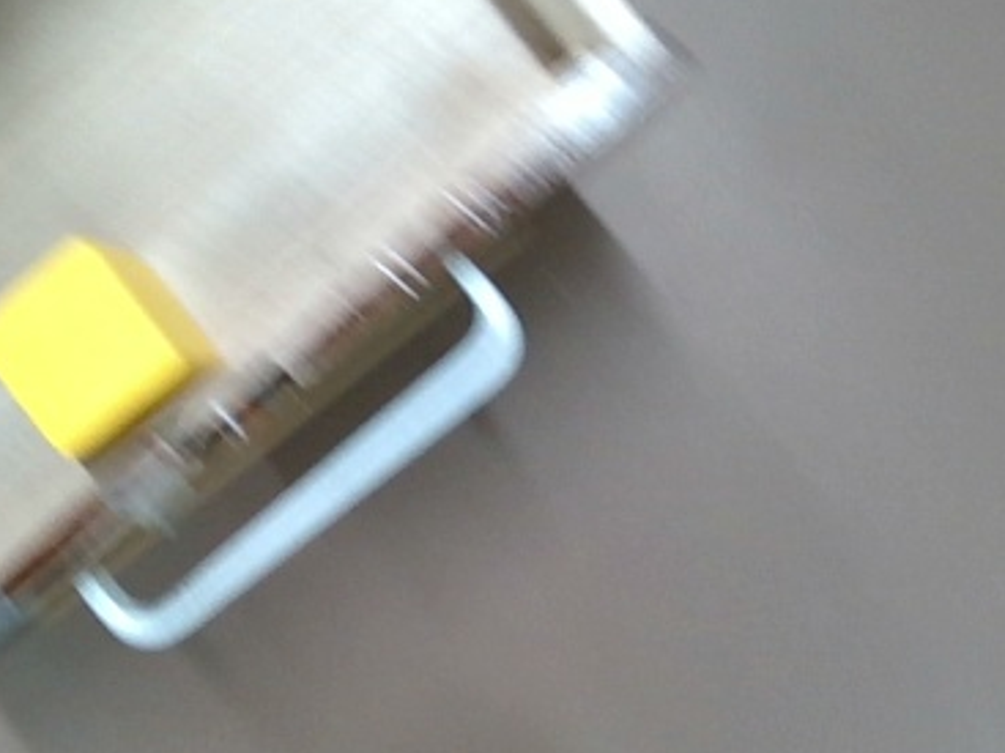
1. If I put my fingers on the left side of the handle, from the camera's view, are they between the handle and the block at 91,343?
yes
2. If the handle started tipping sideways toward the block at 91,343, which side of the handle, left or right as the camera sees it, would need a brace?
left
